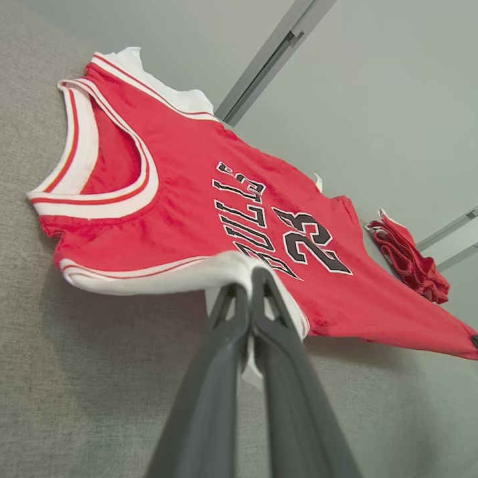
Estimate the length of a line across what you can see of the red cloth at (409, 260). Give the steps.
True size ≈ 19.2 cm
Edge pixels: (376, 220), (444, 301)
Apparent size = sqrt((444 - 376)^2 + (301 - 220)^2) = 106 px
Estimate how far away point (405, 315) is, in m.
0.345
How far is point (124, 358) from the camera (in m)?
0.187
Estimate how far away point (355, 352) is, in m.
0.342
